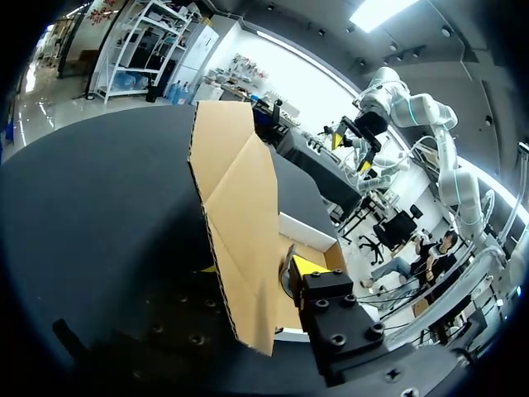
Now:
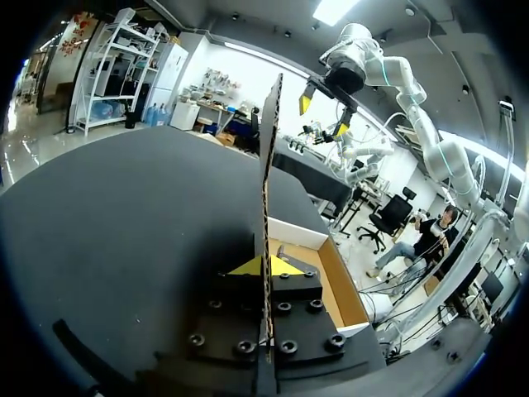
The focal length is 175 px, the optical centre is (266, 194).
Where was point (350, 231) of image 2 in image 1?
[352, 238]
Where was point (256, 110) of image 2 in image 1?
[279, 102]
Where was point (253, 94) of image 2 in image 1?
[278, 87]
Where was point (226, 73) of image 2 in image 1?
[255, 61]
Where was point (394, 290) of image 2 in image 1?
[383, 305]
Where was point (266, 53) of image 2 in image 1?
[297, 48]
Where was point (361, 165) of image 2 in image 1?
[375, 174]
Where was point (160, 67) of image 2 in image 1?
[189, 46]
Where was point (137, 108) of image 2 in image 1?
[160, 83]
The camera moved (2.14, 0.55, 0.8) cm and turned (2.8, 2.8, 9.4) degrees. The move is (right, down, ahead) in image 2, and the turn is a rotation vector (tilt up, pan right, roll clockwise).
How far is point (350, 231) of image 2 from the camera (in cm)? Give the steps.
Same point in image 1: (352, 238)
Lens distortion: too large to triangulate
Depth by eye ≈ 267.9 cm
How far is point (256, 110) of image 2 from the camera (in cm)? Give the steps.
Same point in image 1: (279, 102)
Lens distortion: too large to triangulate
Depth by eye ≈ 378.6 cm
